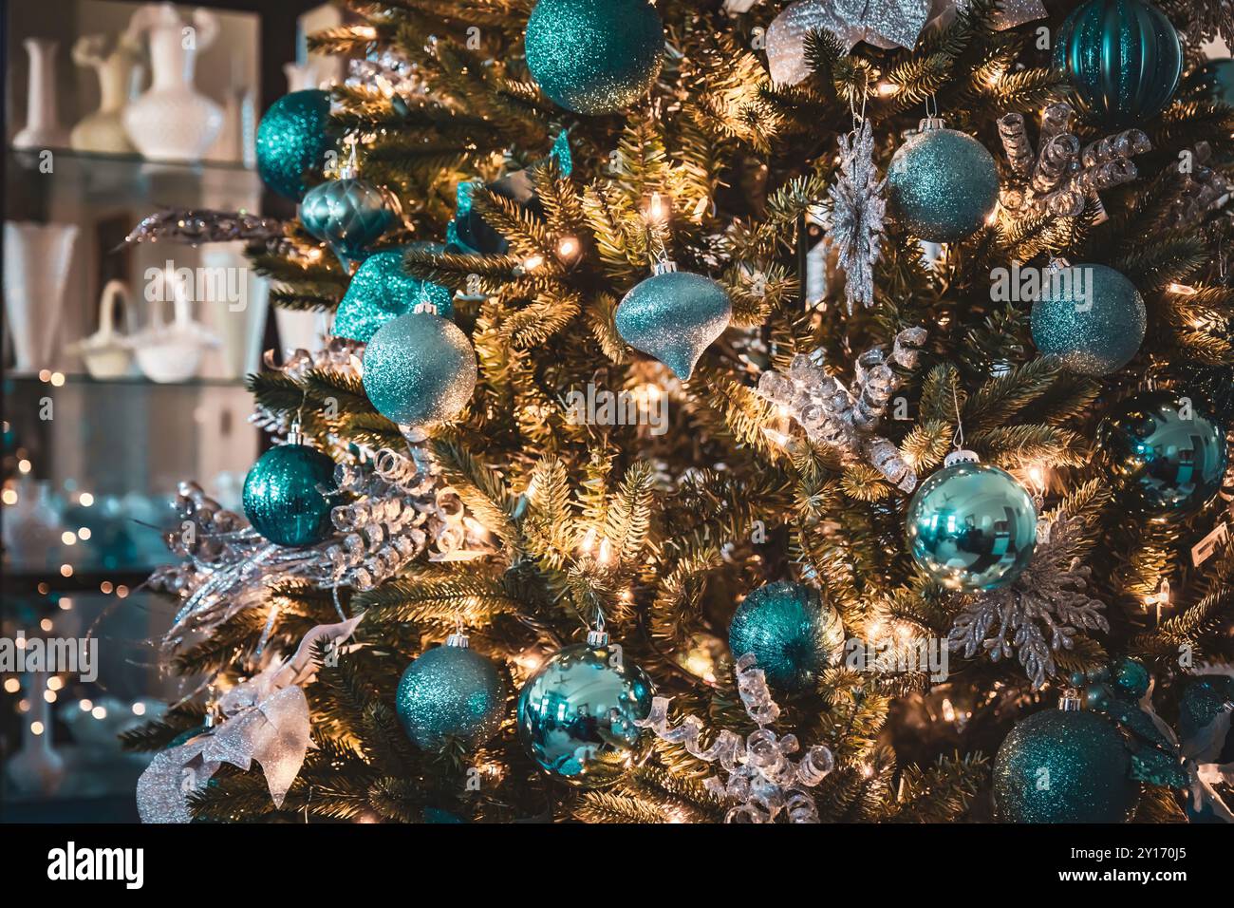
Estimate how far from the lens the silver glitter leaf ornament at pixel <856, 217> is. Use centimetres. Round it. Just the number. 109
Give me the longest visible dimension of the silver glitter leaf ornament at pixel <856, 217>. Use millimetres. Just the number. 125
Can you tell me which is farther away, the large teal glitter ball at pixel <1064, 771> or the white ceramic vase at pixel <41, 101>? white ceramic vase
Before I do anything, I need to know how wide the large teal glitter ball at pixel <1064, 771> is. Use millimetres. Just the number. 87
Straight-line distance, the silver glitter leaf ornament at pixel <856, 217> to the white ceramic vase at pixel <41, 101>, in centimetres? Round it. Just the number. 132
